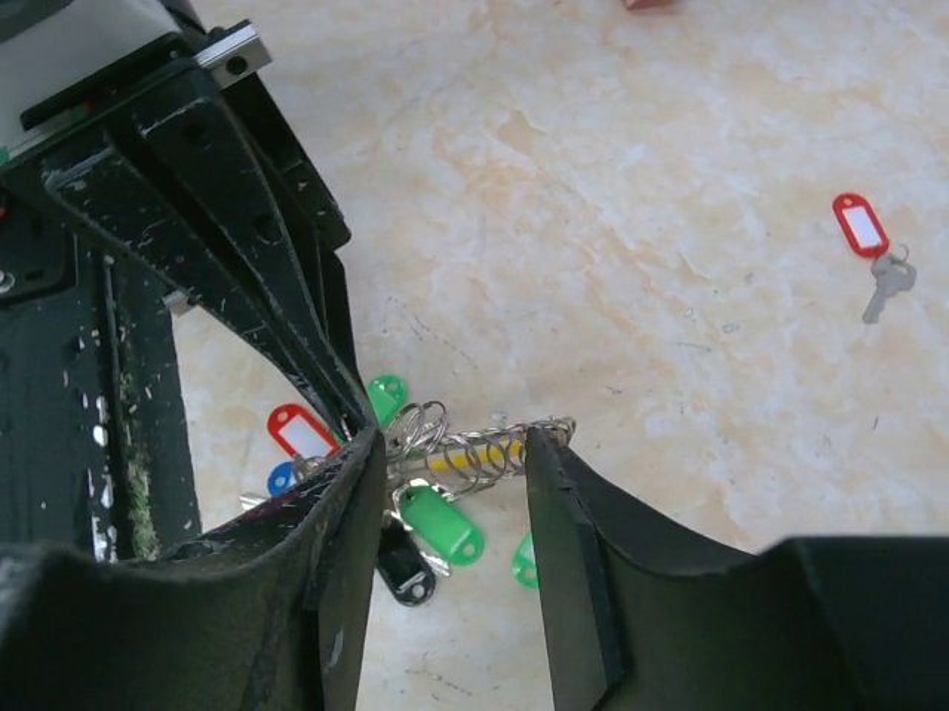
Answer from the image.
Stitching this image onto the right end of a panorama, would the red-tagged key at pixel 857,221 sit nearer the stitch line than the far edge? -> No.
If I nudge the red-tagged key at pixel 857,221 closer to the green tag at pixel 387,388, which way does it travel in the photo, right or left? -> Left.
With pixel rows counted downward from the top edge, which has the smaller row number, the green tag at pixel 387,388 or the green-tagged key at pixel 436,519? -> The green tag.
